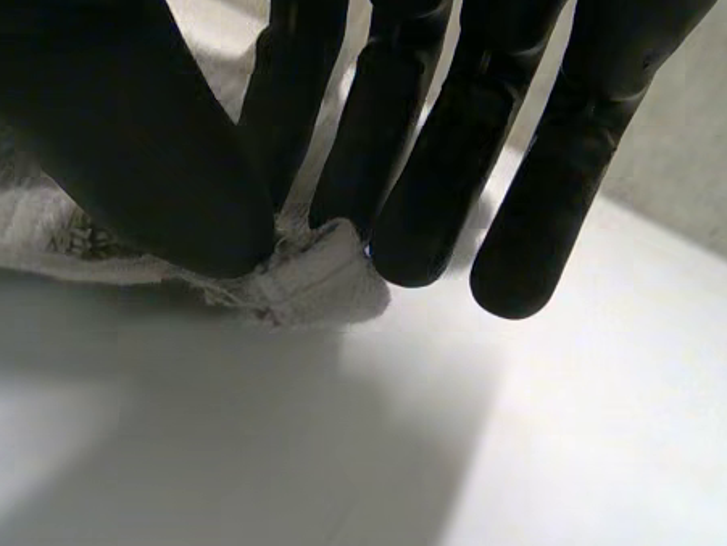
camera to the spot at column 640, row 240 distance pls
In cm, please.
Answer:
55.2 centimetres.
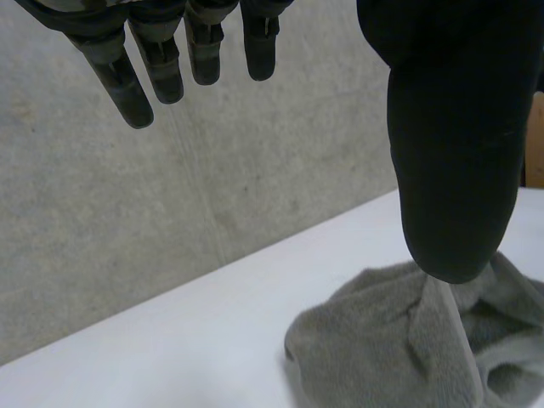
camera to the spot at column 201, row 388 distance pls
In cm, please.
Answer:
42.5 centimetres.
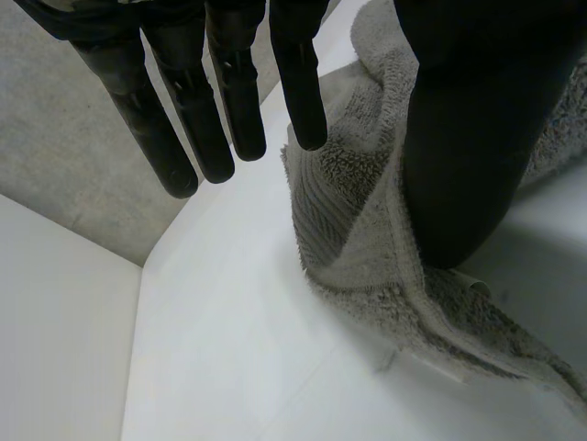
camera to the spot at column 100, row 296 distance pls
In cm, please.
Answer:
51.0 centimetres.
